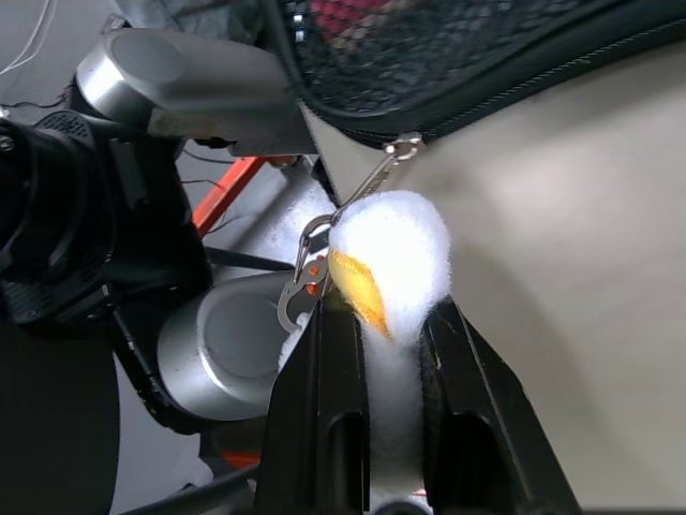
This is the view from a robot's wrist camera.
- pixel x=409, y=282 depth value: 7 centimetres
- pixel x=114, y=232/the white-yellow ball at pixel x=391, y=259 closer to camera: the white-yellow ball at pixel x=391, y=259
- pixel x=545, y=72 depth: 11 centimetres
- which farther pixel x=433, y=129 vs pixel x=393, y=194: pixel x=433, y=129
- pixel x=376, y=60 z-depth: 12 centimetres
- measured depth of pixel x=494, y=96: 12 centimetres
